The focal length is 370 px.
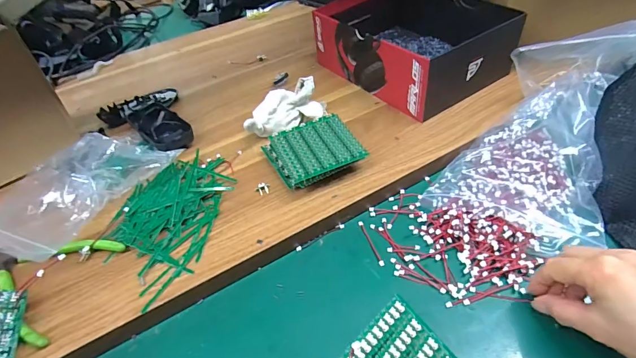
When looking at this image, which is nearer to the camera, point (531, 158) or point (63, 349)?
point (63, 349)

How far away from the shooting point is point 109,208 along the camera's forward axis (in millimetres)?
428

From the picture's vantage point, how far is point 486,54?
478 mm

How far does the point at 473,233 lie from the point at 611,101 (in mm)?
224

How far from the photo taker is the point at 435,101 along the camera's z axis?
47.3cm

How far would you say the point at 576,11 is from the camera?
1.887 feet

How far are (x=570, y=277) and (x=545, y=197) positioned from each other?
128 mm

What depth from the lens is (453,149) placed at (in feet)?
1.451

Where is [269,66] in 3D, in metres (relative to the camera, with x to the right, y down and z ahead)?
(-0.082, -0.192, 0.629)

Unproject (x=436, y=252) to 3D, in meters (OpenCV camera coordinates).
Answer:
(0.118, 0.073, 0.366)

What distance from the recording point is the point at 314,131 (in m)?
0.431

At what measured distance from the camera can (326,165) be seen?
0.394 metres

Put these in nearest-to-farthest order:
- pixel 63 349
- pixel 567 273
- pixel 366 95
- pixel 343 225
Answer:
1. pixel 567 273
2. pixel 63 349
3. pixel 343 225
4. pixel 366 95

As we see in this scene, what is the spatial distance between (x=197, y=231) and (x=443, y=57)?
34.6 centimetres

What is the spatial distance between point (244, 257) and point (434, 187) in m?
0.225

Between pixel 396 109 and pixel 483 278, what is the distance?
0.253 m

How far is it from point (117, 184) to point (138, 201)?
1.33 inches

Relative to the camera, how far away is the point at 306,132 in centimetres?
43.1

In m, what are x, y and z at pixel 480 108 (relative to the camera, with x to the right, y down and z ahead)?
(0.214, -0.094, 0.487)

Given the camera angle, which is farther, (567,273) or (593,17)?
(593,17)

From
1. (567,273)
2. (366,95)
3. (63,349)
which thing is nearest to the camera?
(567,273)

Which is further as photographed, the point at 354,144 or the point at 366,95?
the point at 366,95

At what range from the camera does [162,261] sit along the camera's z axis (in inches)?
14.18
